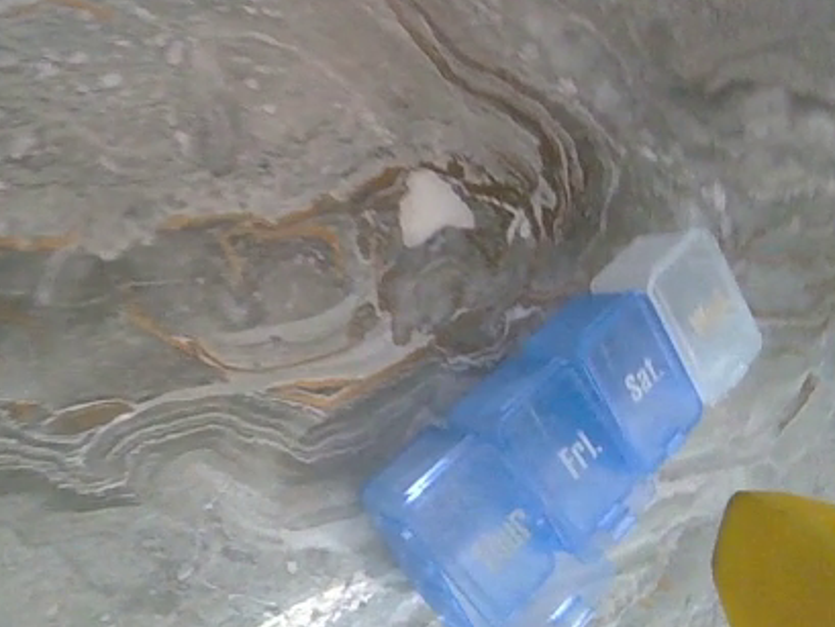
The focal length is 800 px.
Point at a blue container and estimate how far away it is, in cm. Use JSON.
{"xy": [468, 532], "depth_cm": 16.9}
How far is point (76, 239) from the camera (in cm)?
16.2
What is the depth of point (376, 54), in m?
0.195
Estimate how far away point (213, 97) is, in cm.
17.7
